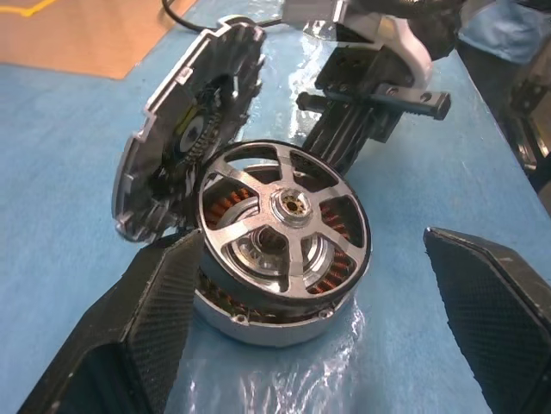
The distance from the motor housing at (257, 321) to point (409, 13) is 15 centimeters.
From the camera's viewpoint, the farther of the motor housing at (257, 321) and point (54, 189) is point (54, 189).
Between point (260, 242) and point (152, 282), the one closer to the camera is point (152, 282).
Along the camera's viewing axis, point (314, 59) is 35 centimeters out.
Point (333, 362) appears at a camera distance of 15 centimeters.
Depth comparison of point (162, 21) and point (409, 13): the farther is point (162, 21).
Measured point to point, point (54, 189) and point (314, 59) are 27 centimeters apart.
